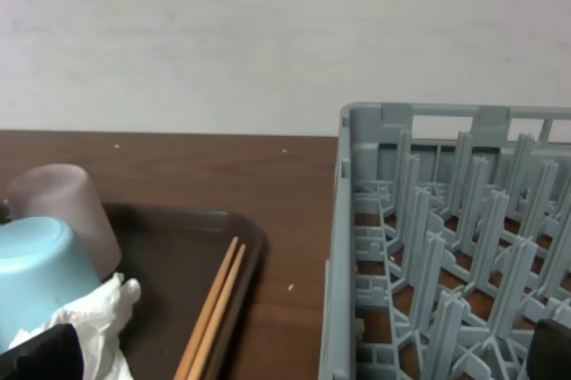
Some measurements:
> what sideways move puts the gripper in line with the brown tray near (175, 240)? (Unit: centimeters) Tell me briefly.
12.0 centimetres to the left.
> The brown tray is how far from the camera? (Unit: centimeters) Tell me briefly.
Estimated at 40.2 centimetres.
